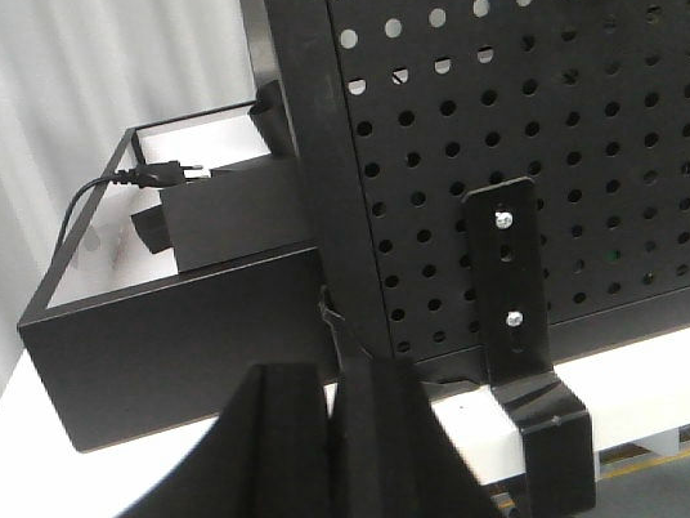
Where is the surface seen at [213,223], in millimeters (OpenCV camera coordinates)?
(-60, -16, 287)

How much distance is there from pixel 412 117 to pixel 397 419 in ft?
0.515

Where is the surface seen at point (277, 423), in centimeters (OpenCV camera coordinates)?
(-1.0, 2.4, 9.4)

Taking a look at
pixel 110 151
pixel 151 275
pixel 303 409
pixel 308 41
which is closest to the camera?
pixel 303 409

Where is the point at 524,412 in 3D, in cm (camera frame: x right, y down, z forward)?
(7.3, 6.3, 26.3)

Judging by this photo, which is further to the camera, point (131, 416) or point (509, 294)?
point (131, 416)

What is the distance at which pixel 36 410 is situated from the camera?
33.3 cm

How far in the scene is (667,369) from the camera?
27.9 cm

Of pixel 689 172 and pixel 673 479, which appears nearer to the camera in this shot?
pixel 689 172

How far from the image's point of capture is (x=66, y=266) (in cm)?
31.9

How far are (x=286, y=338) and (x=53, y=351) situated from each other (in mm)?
100

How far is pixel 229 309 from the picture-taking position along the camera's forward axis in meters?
0.280

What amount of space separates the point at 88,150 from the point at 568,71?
0.829 m

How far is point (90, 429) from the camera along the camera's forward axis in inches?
11.35

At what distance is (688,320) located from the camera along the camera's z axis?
29.3 centimetres

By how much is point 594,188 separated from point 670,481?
3.853ft

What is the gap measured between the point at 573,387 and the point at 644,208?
82mm

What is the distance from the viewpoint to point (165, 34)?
2.852 feet

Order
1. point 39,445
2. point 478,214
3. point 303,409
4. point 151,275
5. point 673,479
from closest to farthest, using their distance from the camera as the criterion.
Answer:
point 303,409, point 478,214, point 39,445, point 151,275, point 673,479

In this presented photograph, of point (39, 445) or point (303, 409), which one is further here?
point (39, 445)

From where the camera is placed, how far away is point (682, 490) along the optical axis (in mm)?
1188

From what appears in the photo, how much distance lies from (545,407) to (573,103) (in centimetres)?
12.1

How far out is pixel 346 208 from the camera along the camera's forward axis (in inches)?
9.36
